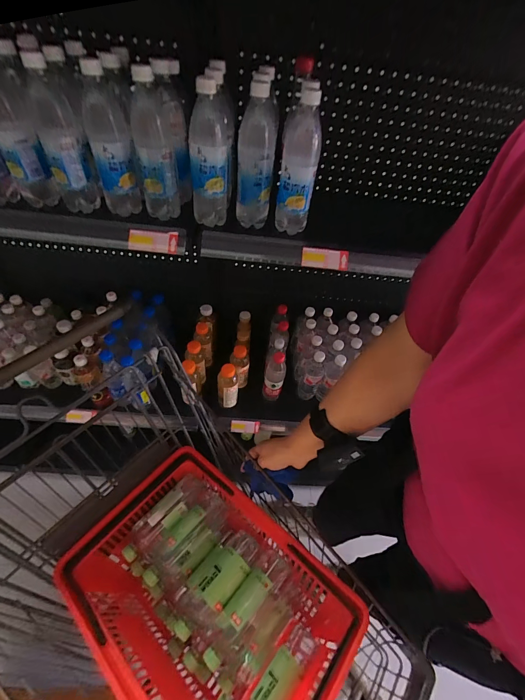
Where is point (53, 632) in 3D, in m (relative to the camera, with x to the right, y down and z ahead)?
(-0.373, 0.505, 0.546)

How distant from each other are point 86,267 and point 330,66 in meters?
0.764

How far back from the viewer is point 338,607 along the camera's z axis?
0.559 m

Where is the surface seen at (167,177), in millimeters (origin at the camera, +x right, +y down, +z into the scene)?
(-173, -312, 552)

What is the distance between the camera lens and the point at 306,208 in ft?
1.914

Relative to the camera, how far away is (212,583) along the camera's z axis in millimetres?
565

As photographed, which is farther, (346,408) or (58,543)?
(58,543)

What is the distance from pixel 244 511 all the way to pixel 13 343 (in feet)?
2.768

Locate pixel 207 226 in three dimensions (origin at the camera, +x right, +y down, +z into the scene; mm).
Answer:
(-113, -254, 627)

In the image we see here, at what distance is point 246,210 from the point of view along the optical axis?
60.7 cm

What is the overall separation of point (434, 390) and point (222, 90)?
634 mm

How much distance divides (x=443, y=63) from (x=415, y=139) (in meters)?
0.117

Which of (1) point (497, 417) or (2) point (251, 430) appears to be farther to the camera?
(2) point (251, 430)

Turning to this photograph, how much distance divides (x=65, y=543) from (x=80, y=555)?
38mm

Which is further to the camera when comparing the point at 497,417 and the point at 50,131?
the point at 50,131

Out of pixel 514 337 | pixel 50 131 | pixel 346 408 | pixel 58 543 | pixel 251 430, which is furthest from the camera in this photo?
pixel 251 430

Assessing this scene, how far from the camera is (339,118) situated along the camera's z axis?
0.619 meters

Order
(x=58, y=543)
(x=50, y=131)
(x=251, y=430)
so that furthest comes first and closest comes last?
(x=251, y=430) > (x=58, y=543) > (x=50, y=131)

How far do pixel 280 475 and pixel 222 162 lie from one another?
1.872 feet

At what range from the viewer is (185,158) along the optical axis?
1.997 ft

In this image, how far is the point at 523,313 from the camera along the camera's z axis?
0.606 ft

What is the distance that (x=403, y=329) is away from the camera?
38.8cm

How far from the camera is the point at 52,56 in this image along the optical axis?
535 millimetres
